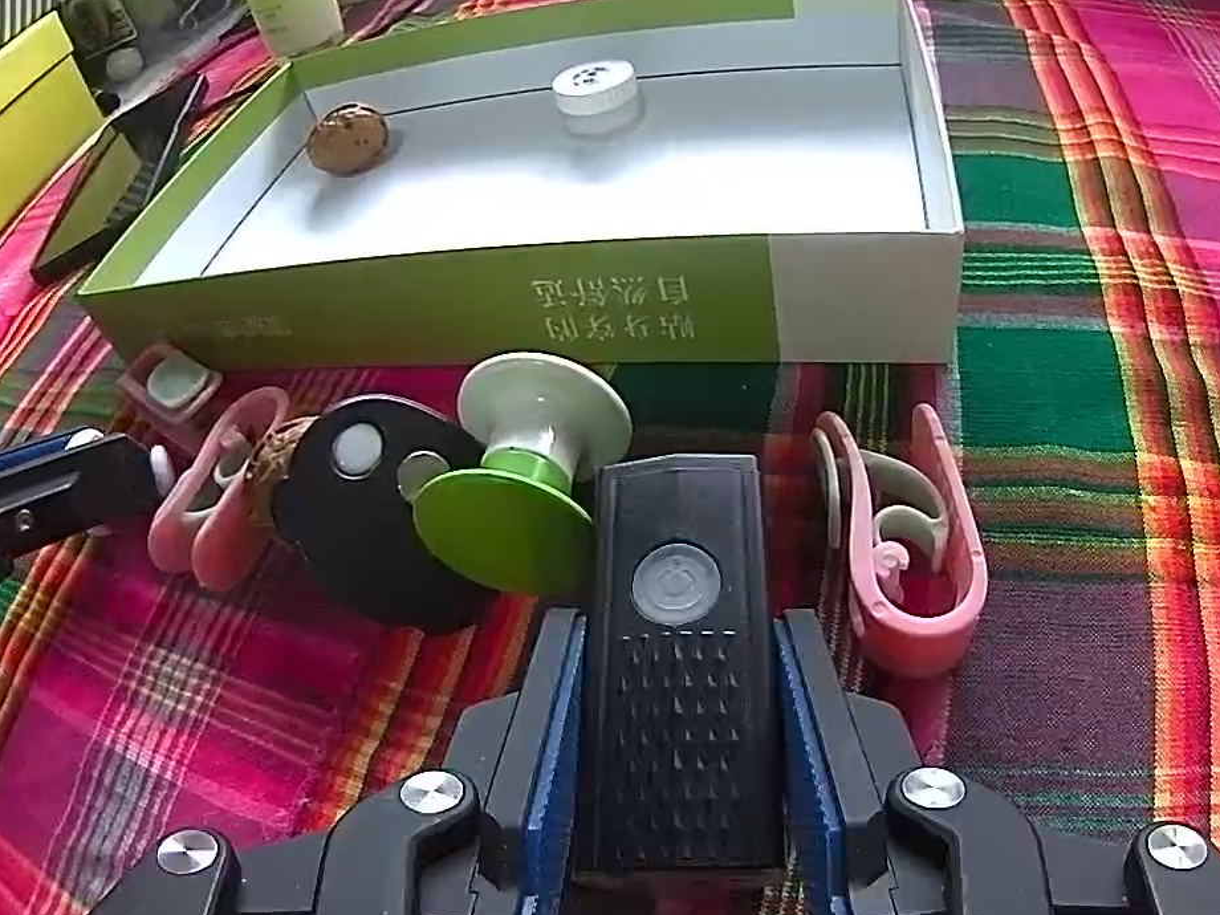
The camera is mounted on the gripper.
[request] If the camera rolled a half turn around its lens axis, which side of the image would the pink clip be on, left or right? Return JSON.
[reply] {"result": "left"}
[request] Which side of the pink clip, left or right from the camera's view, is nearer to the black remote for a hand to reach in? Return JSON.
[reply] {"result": "left"}
